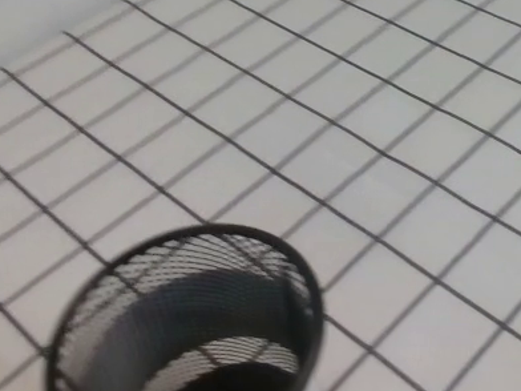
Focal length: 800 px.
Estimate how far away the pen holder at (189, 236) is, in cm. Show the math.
Real size ≈ 8.5 cm
Edge pixels: (60, 317), (323, 317)
Apparent size = 323 − 60 = 263 px
Depth = focal length × real size ÷ apparent size = 800 × 8.5 ÷ 263 = 25.9 cm
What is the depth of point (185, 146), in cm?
46.3
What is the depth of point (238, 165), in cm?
45.0
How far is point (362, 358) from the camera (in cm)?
35.8
